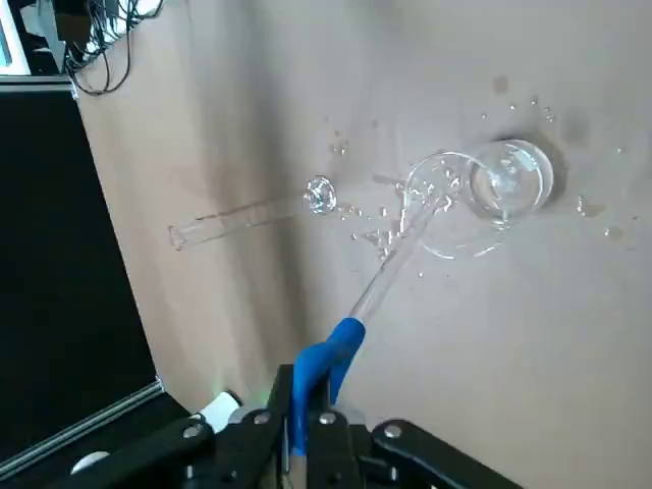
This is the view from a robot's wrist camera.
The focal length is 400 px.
- Along the viewing direction, how far away is the spot at 334,108?
[A] 105.3 centimetres
[B] 207.1 centimetres
[C] 53.6 centimetres
[D] 407.2 centimetres
- [C]
- which is nearer, the spot at 551,349 or the blue bulb at 328,362
[A] the spot at 551,349
[B] the blue bulb at 328,362
- [B]
- Estimate how far from the lens the spot at 257,117 is.
[A] 137.4 centimetres
[B] 65.9 centimetres
[C] 286.5 centimetres
- [B]
- What's the z-distance of the spot at 487,339 from the camera?
[A] 47.1 centimetres
[B] 23.4 centimetres
[C] 11.6 centimetres
- [A]
- If you measured straight from the spot at 334,108 to the spot at 529,100 with a ruler, what would you get?
[A] 52.5 centimetres
[B] 25.1 centimetres
[C] 109.8 centimetres
[D] 229.4 centimetres
- [B]
- Check the photo: how much farther is the spot at 159,390 than the spot at 529,100?
[A] 122.2 centimetres
[B] 79.7 centimetres
- [A]
- Compute the depth of the spot at 455,350 in camera coordinates.
[A] 189.0 centimetres
[B] 122.0 centimetres
[C] 78.7 centimetres
[D] 50.8 centimetres
- [D]
- From the spot at 487,339, how far is the blue bulb at 328,362?
[A] 38.4 centimetres
[B] 26.1 centimetres
- [A]
